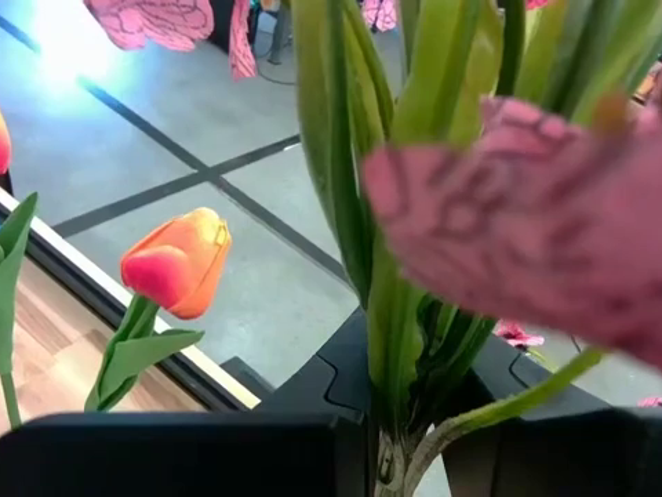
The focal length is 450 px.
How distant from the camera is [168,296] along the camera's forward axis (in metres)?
0.173

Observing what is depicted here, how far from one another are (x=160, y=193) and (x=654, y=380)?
91.91 inches

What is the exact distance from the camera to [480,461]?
0.228 ft

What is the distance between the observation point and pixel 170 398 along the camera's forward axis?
0.446 m

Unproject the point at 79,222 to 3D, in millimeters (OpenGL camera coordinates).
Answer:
(-908, 93, -1699)

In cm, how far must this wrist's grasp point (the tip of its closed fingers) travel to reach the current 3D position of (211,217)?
10.5

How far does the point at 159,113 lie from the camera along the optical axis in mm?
2338

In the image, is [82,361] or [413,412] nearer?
[413,412]

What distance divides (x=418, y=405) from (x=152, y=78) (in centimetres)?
286.2

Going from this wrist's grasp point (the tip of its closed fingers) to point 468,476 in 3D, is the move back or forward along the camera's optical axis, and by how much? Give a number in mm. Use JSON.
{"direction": "back", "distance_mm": 32}

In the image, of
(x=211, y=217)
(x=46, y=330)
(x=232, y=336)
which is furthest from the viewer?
(x=232, y=336)

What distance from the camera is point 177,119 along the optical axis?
7.717ft

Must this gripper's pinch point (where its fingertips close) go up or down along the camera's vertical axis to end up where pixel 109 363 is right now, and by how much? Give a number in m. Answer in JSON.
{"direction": "down", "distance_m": 0.034}

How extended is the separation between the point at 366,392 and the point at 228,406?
41.0 centimetres

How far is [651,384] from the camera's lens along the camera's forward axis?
6.260 ft

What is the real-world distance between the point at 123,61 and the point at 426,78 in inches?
118.13

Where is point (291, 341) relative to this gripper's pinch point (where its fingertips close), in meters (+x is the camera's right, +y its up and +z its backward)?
(-0.152, -0.304, -1.470)

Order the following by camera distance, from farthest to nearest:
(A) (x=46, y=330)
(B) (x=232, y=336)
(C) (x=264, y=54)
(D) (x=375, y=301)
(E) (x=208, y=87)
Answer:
(C) (x=264, y=54)
(E) (x=208, y=87)
(B) (x=232, y=336)
(A) (x=46, y=330)
(D) (x=375, y=301)

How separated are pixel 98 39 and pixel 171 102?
73.1cm

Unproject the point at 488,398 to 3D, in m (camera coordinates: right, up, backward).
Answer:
(0.023, -0.022, -0.065)

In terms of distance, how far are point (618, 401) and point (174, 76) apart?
110.35 inches

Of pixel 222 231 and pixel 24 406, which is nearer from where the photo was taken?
pixel 222 231

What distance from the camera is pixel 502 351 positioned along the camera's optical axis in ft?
0.244

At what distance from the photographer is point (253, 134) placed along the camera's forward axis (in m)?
2.456

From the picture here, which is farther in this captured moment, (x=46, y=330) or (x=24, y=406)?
(x=46, y=330)

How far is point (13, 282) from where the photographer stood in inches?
8.78

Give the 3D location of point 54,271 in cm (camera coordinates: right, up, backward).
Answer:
(-29.5, -2.4, -50.6)
